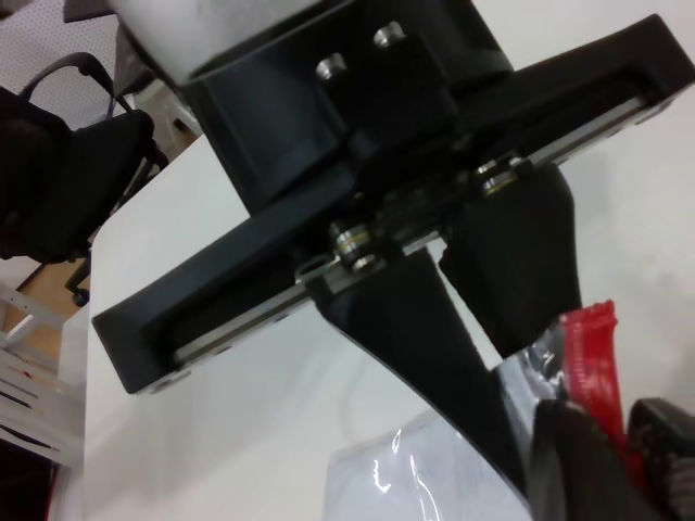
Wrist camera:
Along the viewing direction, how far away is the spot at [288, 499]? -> 29.5cm
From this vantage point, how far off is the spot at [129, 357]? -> 12.0cm
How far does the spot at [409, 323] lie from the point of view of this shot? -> 12.1cm
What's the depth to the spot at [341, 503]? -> 27.5cm
